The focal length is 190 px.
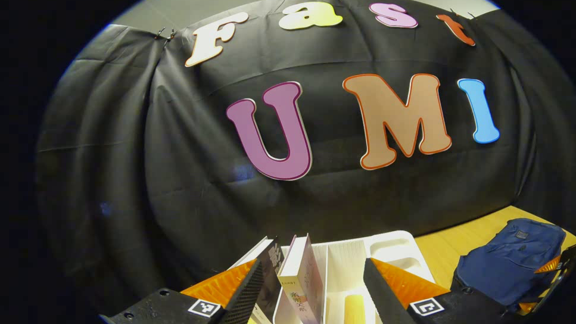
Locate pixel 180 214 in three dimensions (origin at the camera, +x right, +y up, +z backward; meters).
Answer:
(-0.384, -0.192, -0.568)

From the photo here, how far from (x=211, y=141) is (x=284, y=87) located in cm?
30.6

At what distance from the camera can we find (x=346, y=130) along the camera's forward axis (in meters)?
0.517

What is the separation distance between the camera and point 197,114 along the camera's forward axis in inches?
23.78

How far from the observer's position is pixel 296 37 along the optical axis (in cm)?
53.6

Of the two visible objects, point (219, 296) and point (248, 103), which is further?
point (248, 103)

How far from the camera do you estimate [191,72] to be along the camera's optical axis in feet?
2.038

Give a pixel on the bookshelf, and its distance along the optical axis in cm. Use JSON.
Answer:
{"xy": [349, 284], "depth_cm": 36.2}

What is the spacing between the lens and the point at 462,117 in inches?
16.65

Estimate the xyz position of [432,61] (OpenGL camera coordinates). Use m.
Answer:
(0.472, 0.418, -0.426)

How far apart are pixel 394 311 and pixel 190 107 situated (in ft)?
2.468

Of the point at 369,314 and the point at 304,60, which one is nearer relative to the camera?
the point at 369,314

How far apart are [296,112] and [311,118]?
4.8 cm

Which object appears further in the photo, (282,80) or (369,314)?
(282,80)

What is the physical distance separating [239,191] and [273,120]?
10.88 inches

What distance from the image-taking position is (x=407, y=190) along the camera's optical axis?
1.643 ft

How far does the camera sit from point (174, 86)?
0.612 m

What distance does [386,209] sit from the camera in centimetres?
52.0
